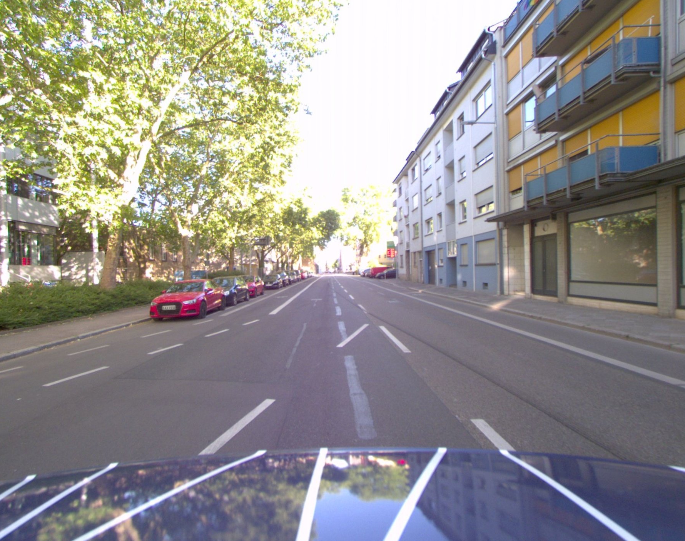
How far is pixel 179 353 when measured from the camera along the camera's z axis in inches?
292

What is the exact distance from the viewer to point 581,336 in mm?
8983

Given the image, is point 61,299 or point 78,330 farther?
point 61,299

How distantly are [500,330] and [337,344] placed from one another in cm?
467

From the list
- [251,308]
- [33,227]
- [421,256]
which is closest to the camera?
[251,308]

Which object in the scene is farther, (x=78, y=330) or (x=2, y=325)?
(x=78, y=330)

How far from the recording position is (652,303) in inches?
396

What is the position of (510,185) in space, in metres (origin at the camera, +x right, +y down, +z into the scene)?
(7.99, -4.06, 17.28)

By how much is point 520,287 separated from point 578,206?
5.58 meters

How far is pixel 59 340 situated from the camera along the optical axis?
891cm

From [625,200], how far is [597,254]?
3137mm

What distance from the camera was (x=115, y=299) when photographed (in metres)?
13.9

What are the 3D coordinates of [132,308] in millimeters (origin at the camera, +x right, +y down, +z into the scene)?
(-9322, 1673, 15039)

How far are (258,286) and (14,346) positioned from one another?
48.3 ft

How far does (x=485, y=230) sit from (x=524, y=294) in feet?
15.2

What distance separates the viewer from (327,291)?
25855 mm

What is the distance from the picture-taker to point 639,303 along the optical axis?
409 inches

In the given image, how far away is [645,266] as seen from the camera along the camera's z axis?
13.4 meters

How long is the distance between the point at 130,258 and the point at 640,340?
4621 cm

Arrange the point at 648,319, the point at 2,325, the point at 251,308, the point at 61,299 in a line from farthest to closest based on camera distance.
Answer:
the point at 251,308 > the point at 61,299 > the point at 648,319 > the point at 2,325

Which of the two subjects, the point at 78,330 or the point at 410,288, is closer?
the point at 78,330

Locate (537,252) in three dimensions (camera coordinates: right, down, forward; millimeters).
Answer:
(8121, -752, 15197)

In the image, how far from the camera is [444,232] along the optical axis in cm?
2682
